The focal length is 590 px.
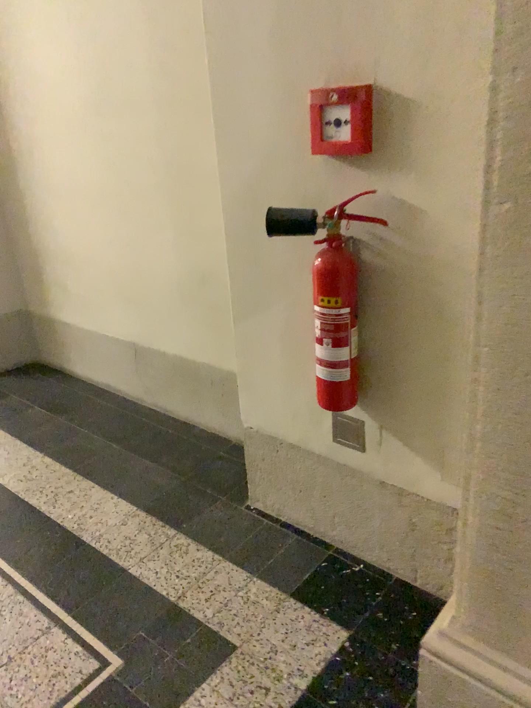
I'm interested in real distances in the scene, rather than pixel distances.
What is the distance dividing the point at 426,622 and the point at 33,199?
2.38m

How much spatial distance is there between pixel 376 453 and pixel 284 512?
47cm

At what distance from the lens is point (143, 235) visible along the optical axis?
228cm

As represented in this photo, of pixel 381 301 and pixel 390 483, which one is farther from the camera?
pixel 390 483

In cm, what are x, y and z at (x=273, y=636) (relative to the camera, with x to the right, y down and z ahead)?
(2, 73, 148)

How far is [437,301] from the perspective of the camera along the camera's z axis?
4.18 ft

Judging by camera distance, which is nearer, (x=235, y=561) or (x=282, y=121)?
(x=282, y=121)

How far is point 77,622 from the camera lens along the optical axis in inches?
61.3

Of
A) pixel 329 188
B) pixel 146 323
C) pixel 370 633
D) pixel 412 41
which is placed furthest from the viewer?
pixel 146 323

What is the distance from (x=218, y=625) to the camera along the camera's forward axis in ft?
5.01

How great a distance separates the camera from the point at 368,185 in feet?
4.21

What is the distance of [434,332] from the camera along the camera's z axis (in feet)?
4.28

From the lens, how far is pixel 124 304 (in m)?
2.53

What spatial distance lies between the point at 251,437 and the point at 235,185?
30.5 inches

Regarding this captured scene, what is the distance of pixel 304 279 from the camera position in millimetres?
1493

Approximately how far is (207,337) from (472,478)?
1.41 m

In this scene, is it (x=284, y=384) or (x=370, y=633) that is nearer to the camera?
(x=370, y=633)

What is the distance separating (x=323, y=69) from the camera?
1.25 metres

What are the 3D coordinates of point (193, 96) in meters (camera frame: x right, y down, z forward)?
(-0.22, -0.79, 1.86)

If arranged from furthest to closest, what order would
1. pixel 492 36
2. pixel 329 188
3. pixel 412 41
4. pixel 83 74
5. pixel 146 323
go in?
pixel 146 323, pixel 83 74, pixel 329 188, pixel 412 41, pixel 492 36

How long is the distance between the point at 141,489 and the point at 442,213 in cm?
143

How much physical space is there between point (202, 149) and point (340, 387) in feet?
3.16

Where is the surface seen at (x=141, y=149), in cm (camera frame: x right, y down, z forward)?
(-44, -71, 211)
